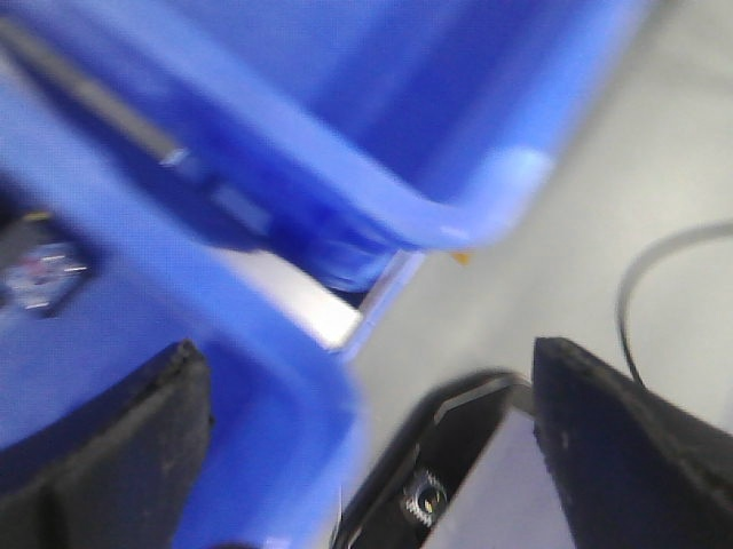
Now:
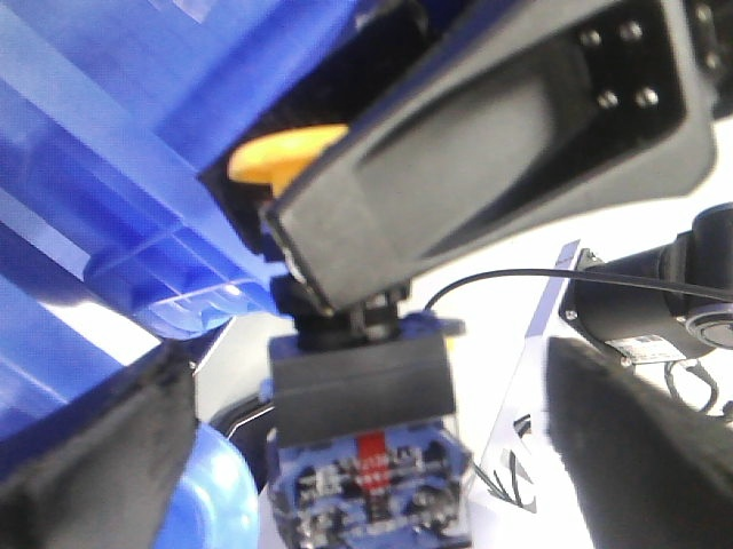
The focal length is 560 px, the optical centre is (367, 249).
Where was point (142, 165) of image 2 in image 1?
[246, 96]
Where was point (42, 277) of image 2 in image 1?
[228, 231]
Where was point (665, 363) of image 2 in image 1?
out of view
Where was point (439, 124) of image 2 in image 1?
out of view
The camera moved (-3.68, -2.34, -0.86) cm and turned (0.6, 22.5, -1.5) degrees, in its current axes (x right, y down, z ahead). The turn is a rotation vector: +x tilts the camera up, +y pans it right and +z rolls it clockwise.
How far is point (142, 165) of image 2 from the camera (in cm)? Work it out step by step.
Match in image 1: (246, 96)
Lens distortion: small
Without the rotation = (246, 96) rotated by (-0.6, -22.5, 1.5) degrees = (-15, 68)
Shift in x = -15 - 142 = -157 px
Pixels from centre = -15 - 367 = -382 px
Depth = (focal length * move right - pixels from centre * move ahead) / shift = (560 * (-3.68) - (-382) * (-0.86)) / (-157) = (-2060.8 - 328.52) / (-157) = -2389.32 / (-157) = 15.2 cm
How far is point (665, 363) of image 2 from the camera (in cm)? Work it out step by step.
Match in image 1: out of view, so can't triangulate
Estimated depth: about 47.2 cm
